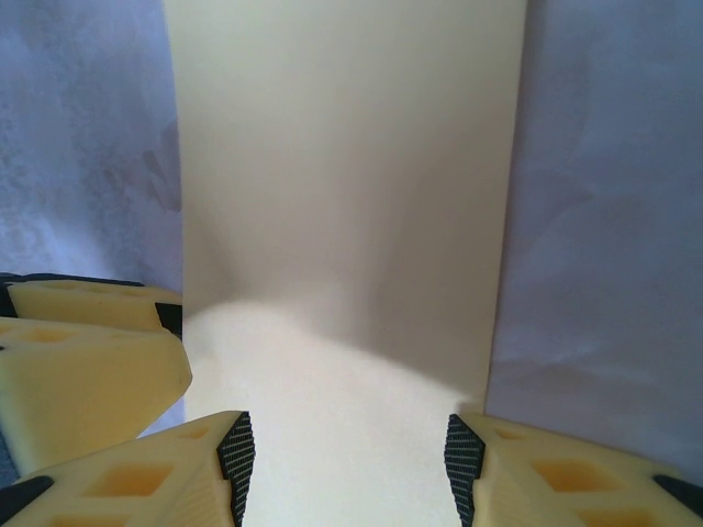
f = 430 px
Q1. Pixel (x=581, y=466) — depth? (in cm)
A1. Roughly 7.0 cm from the viewpoint.

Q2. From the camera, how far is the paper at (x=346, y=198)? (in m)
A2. 0.094 m from the camera.

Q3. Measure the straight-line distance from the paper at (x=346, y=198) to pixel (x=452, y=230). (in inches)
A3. I'd say 1.0 in.

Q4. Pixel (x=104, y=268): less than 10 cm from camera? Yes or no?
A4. no

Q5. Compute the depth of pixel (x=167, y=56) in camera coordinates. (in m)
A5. I'd estimate 0.121 m.

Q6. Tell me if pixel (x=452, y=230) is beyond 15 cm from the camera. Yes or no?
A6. no

